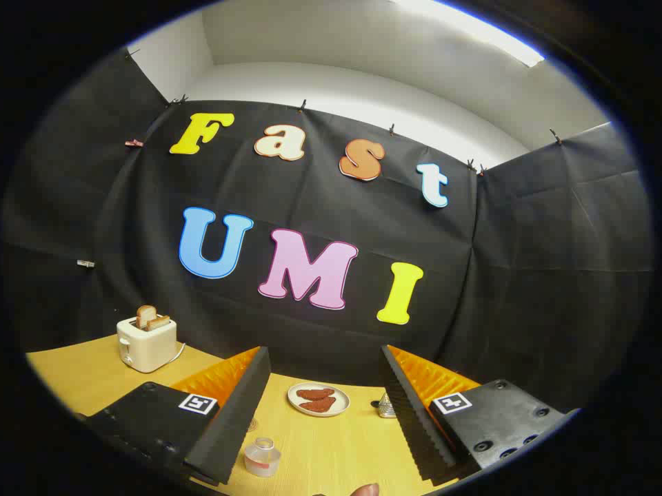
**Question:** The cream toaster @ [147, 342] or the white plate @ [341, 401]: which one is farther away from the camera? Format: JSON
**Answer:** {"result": "white plate"}

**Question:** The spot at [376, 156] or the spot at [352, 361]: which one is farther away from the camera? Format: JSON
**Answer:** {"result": "spot at [376, 156]"}

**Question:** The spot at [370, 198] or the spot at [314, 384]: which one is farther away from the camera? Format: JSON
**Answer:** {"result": "spot at [370, 198]"}

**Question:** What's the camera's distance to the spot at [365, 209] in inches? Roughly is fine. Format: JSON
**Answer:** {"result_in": 36}

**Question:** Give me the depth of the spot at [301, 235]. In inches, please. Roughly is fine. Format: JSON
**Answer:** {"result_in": 34}

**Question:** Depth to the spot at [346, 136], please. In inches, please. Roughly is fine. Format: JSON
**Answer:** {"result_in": 38}

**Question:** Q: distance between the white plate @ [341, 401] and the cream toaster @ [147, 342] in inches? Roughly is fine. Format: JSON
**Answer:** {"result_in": 24}

